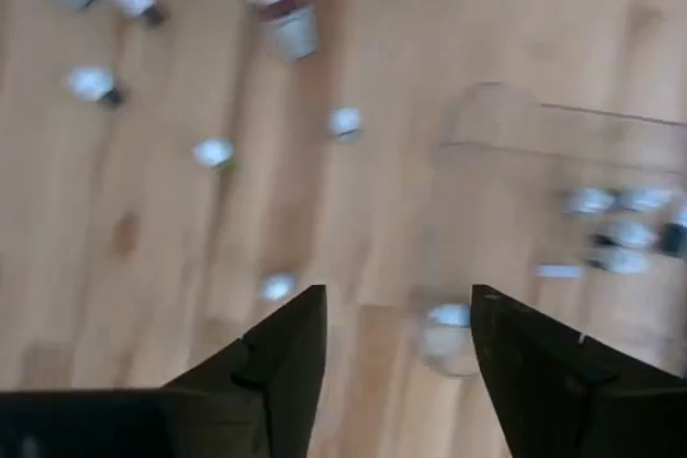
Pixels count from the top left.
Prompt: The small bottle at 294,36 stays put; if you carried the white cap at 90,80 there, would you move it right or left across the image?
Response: right

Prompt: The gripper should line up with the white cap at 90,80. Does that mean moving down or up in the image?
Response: up

